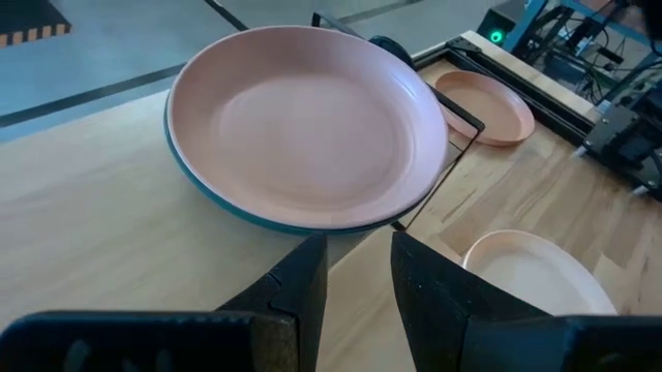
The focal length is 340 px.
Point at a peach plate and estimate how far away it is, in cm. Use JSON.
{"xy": [306, 129], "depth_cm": 27.2}
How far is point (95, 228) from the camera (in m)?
0.19
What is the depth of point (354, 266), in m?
0.37
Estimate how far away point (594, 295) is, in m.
0.40
